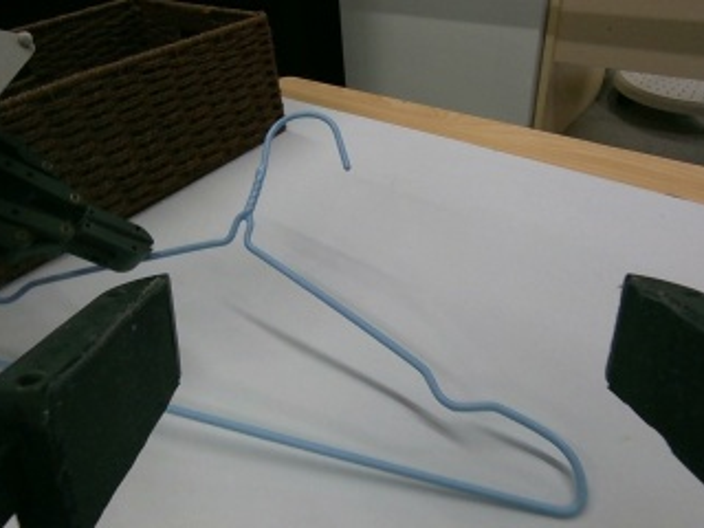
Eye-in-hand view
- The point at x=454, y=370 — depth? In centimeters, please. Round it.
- 27 cm
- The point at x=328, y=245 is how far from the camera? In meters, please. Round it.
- 0.36 m
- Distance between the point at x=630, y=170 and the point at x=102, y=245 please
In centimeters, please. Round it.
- 42 cm
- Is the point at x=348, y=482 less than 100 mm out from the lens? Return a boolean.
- false
